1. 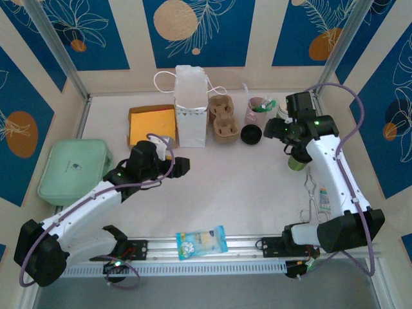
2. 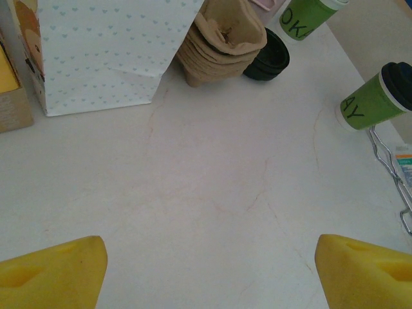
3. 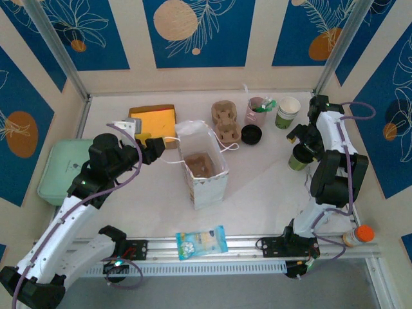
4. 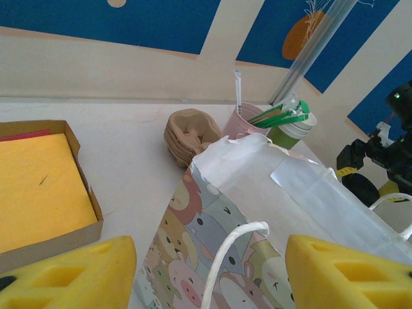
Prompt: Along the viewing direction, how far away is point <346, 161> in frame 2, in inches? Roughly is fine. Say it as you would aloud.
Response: seventeen inches

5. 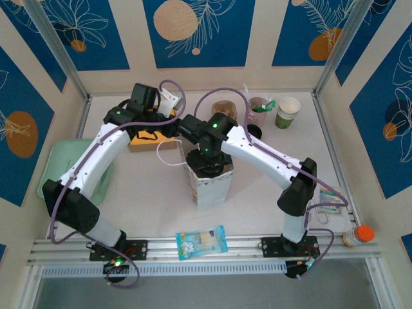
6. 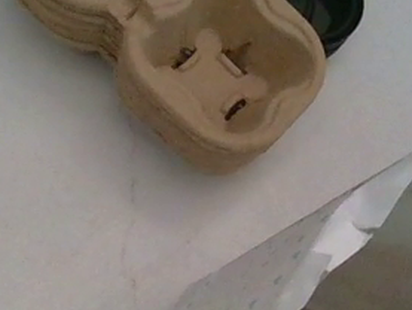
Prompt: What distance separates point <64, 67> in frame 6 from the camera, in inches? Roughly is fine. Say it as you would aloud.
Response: fifteen inches

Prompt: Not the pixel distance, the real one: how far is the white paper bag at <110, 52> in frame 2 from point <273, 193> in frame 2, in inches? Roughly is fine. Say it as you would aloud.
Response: ten inches

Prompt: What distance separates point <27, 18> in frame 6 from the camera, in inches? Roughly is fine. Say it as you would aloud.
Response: sixteen inches

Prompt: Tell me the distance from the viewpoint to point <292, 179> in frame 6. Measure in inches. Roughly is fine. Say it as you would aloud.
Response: sixteen inches

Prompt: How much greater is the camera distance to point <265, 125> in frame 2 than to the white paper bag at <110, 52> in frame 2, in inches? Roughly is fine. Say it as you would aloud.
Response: seven inches

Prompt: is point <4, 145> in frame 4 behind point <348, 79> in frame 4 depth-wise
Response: nope

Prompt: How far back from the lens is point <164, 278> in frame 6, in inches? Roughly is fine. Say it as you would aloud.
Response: fourteen inches

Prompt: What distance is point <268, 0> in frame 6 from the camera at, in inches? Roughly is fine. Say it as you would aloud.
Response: fourteen inches

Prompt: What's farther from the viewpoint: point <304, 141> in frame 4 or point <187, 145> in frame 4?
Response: point <304, 141> in frame 4

